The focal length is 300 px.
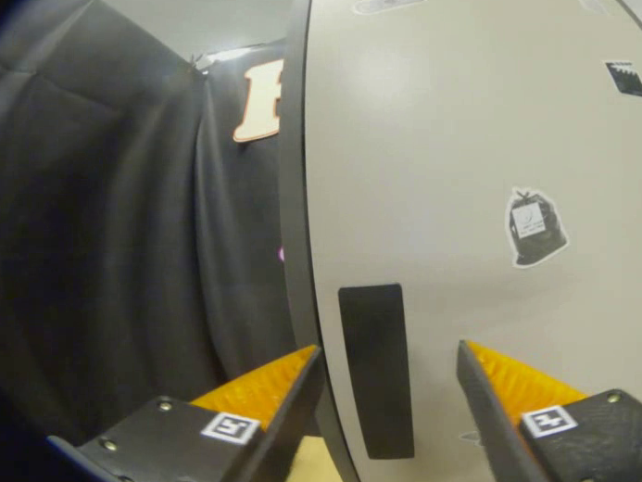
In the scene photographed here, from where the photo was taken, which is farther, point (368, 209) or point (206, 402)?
point (368, 209)

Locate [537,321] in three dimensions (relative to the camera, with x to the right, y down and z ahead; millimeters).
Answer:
(112, 52, 127)

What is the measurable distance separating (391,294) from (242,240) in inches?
25.82

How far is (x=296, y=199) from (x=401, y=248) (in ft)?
0.209

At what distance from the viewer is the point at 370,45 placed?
15.4 cm

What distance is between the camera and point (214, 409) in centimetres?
8.3

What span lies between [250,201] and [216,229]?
0.130 metres

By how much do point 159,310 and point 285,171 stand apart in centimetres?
67.3

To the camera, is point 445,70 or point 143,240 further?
point 143,240

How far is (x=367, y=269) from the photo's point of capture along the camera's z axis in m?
0.155

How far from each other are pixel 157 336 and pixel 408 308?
2.320ft

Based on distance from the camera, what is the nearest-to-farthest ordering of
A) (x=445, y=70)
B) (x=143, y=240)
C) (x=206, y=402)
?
(x=206, y=402), (x=445, y=70), (x=143, y=240)

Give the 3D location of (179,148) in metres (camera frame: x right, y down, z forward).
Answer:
(-0.421, -0.286, 0.769)

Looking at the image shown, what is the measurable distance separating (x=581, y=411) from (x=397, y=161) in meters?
0.150

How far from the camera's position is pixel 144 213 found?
26.38 inches

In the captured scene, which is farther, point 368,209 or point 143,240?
point 143,240

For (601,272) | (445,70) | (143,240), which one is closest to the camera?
(601,272)

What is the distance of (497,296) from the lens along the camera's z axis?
5.31 inches

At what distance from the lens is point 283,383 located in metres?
0.108

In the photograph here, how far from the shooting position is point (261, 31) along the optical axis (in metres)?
0.903

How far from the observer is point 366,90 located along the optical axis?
0.155 meters

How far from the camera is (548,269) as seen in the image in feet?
0.413

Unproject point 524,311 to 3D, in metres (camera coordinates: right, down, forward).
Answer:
(0.104, 0.045, 0.130)
